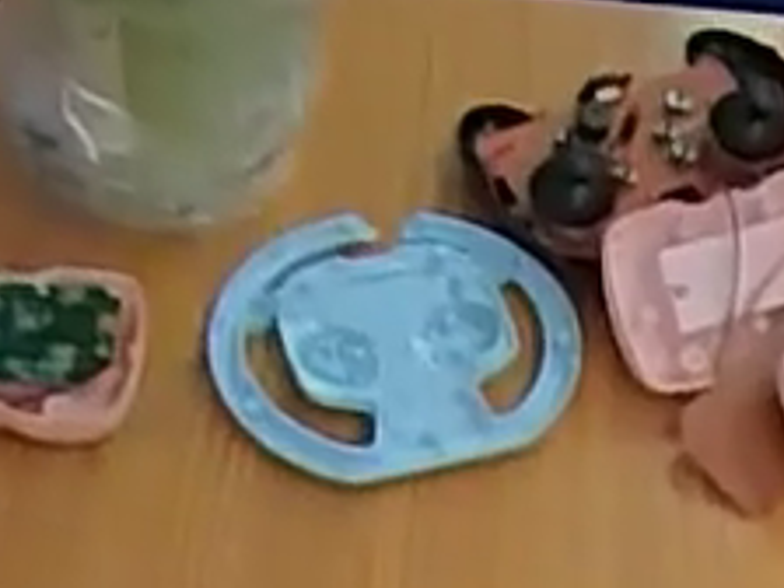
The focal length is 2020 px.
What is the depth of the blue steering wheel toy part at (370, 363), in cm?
60.0
